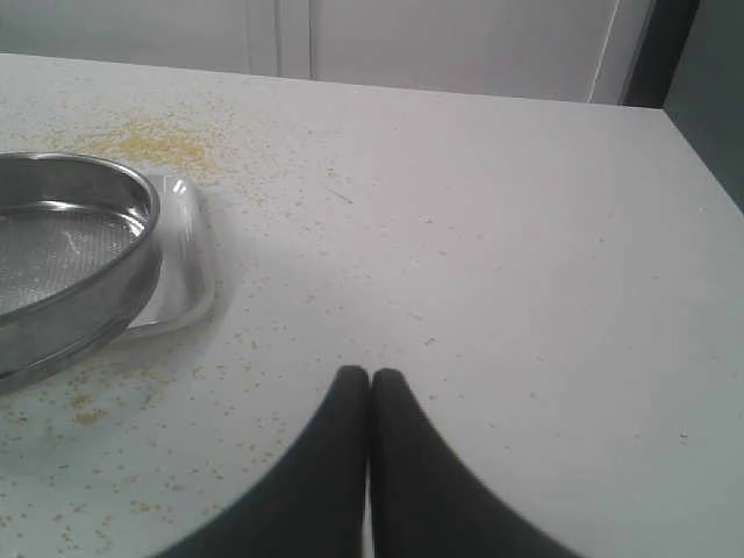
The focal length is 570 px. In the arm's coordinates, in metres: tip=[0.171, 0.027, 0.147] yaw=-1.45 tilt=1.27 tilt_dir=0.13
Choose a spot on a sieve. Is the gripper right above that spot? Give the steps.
Sieve: at (70, 262)
Going straight down, the gripper lands: below the picture
Error right in the picture: about -0.203 m
Error up in the picture: about 0.229 m
Picture right, in the arm's axes = (cos(yaw), sin(yaw)) = (cos(-1.45), sin(-1.45)) = (0.121, -0.993)
Picture up, in the arm's axes = (-sin(yaw), cos(yaw)) = (0.993, 0.121)
Move = error right * picture right + error up * picture up = -0.203 * (0.121, -0.993) + 0.229 * (0.993, 0.121) = (0.203, 0.229) m
New position = tip + move = (0.171, 0.027) + (0.203, 0.229) = (0.374, 0.256) m
Distance to move = sqrt(0.203^2 + 0.229^2) = 0.306 m
Lined up (within 0.02 m)? 0.306 >= 0.02, so no
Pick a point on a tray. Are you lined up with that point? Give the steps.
Tray: at (180, 257)
Going straight down, the gripper lands: below the picture
Error right in the picture: about -0.136 m
Error up in the picture: about 0.248 m
Picture right, in the arm's axes = (cos(yaw), sin(yaw)) = (cos(-1.45), sin(-1.45)) = (0.121, -0.993)
Picture up, in the arm's axes = (-sin(yaw), cos(yaw)) = (0.993, 0.121)
Move = error right * picture right + error up * picture up = -0.136 * (0.121, -0.993) + 0.248 * (0.993, 0.121) = (0.230, 0.165) m
New position = tip + move = (0.171, 0.027) + (0.230, 0.165) = (0.401, 0.192) m
Distance to move = sqrt(0.230^2 + 0.165^2) = 0.283 m
Lined up (within 0.02 m)? 0.283 >= 0.02, so no
